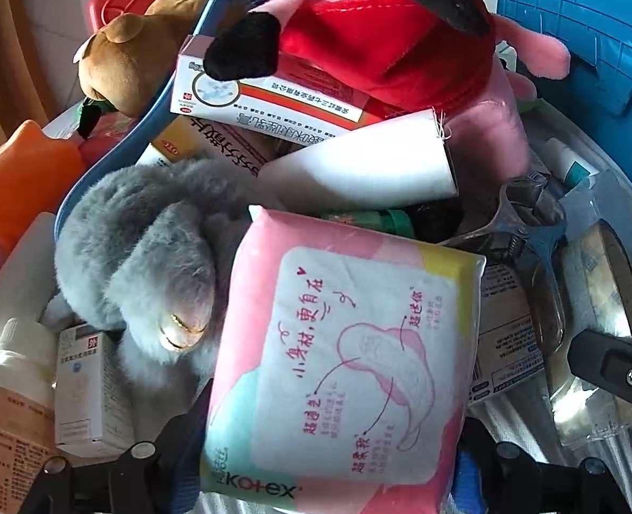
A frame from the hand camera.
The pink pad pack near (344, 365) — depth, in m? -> 0.077
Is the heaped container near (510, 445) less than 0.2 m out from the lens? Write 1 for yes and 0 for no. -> 1
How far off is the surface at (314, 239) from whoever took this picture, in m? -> 0.088
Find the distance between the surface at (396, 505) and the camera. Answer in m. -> 0.065
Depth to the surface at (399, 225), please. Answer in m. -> 0.147
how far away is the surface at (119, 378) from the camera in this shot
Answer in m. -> 0.118
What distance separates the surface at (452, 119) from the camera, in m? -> 0.160
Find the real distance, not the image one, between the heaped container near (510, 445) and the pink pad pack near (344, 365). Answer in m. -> 0.052
